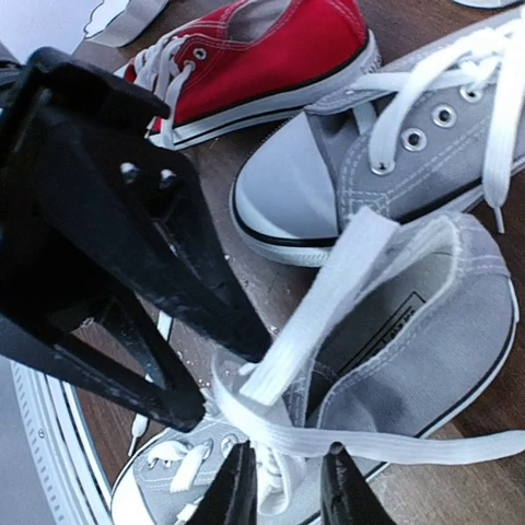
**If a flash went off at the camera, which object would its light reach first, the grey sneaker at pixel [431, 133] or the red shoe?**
the grey sneaker

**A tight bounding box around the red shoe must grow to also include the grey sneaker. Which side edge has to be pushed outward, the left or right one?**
right

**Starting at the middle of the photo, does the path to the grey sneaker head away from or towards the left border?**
away from

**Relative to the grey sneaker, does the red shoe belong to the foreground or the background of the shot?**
the background

